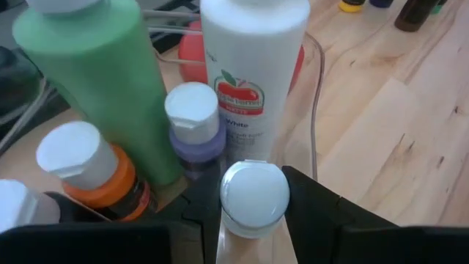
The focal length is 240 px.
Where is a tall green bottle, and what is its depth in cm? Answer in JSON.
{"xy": [99, 70], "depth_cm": 9.5}
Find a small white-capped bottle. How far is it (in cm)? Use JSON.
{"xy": [254, 198], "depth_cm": 8.7}
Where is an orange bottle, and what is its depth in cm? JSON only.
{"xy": [89, 165], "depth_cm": 10.3}
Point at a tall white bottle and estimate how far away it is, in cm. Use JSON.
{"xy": [253, 66], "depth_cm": 10.6}
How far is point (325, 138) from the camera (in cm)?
23.0
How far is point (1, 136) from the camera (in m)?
0.217
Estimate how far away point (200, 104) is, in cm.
11.7
